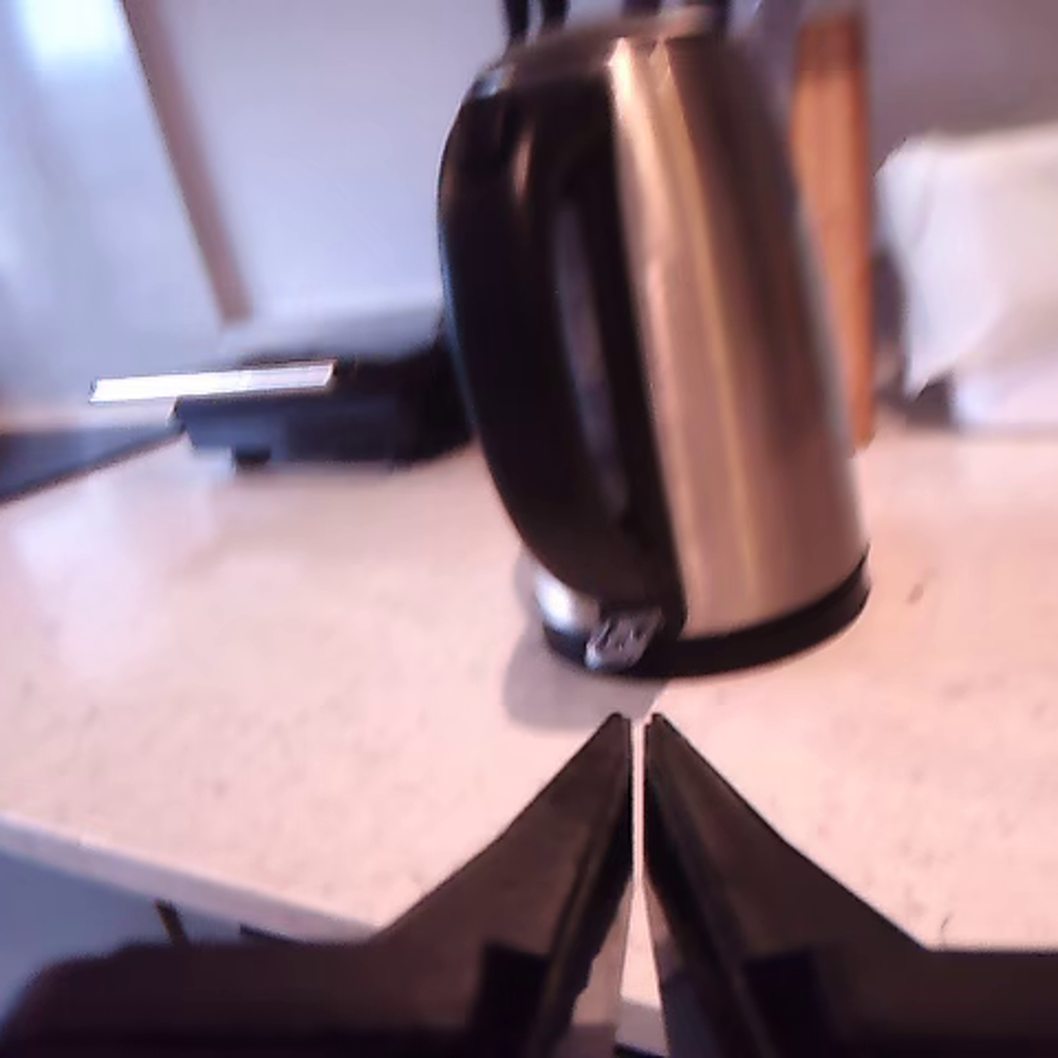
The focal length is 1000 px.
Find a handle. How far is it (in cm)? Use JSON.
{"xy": [530, 155], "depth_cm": 29.6}
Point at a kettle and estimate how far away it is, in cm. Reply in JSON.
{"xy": [642, 347], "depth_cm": 34.5}
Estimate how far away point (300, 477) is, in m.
0.812
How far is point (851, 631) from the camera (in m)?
0.414
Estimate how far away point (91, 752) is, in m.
0.434
